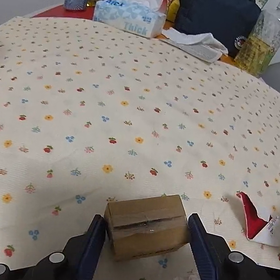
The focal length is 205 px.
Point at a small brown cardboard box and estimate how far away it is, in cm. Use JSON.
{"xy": [145, 211], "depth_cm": 11.7}
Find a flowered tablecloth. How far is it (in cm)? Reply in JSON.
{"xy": [112, 104], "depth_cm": 20.6}
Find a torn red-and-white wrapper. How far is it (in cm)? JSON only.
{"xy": [258, 224], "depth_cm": 15.9}
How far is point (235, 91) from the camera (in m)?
0.33
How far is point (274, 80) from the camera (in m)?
0.54
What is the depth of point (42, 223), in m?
0.12
